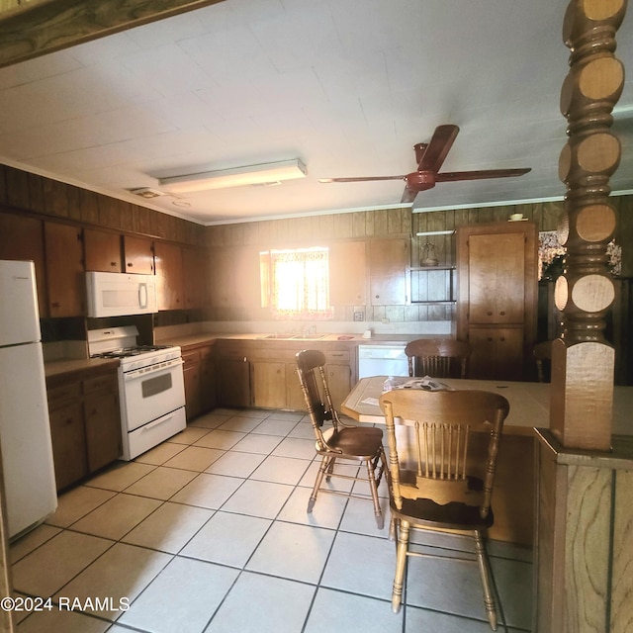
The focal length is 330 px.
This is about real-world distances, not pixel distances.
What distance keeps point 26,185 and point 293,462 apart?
308 cm

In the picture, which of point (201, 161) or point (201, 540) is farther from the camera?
point (201, 161)

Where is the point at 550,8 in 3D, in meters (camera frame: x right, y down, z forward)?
(0.87, -1.14, 1.21)

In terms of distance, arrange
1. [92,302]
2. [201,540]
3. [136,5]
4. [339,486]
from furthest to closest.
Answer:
[92,302]
[339,486]
[201,540]
[136,5]

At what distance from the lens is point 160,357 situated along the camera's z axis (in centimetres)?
332

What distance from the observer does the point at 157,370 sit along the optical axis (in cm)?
326

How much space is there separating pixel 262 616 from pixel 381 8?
2569mm

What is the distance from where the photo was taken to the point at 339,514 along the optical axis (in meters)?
2.18

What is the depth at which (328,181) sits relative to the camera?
221 centimetres

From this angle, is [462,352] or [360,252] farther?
[360,252]

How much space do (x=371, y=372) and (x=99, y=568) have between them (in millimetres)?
2727

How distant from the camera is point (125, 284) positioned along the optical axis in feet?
10.6

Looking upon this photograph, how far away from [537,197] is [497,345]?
176 cm

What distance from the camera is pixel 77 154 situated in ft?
7.73

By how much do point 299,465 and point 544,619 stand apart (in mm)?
2093

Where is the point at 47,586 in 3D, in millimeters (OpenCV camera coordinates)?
(-1384, 1389, 1688)

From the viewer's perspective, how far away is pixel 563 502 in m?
0.83

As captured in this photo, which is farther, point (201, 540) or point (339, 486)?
point (339, 486)

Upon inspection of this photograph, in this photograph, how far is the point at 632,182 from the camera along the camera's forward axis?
122 inches

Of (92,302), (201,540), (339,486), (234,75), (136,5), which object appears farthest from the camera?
(92,302)

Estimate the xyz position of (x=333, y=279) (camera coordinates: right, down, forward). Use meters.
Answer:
(0.22, -0.48, 4.22)

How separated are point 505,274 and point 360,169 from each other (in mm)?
1699

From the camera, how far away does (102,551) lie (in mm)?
1906
